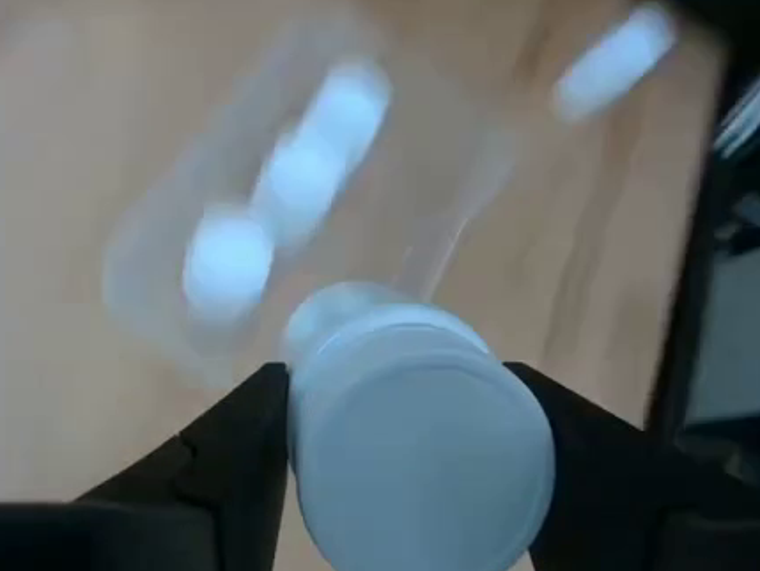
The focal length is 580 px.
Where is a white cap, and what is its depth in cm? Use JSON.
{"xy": [619, 61], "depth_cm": 41.8}
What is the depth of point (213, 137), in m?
0.359
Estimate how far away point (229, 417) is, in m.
0.081
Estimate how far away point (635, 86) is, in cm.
51.0
